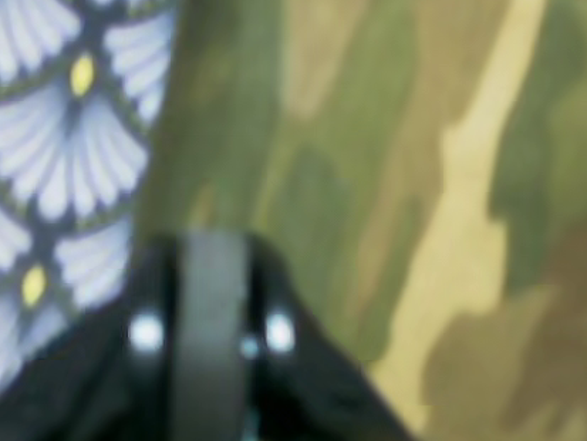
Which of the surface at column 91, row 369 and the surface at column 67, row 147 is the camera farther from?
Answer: surface at column 67, row 147
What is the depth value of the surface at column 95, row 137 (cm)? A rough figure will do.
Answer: 14
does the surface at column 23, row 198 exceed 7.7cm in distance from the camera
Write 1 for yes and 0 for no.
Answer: 1
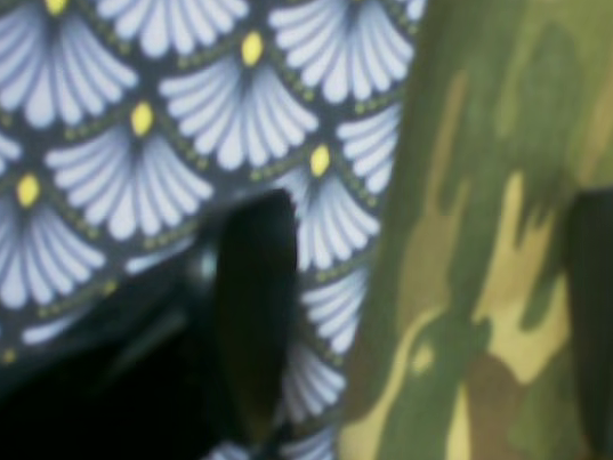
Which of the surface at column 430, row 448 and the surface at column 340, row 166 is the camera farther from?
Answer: surface at column 340, row 166
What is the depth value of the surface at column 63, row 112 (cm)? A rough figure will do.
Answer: 15
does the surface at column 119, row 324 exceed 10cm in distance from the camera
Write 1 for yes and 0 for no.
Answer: 0
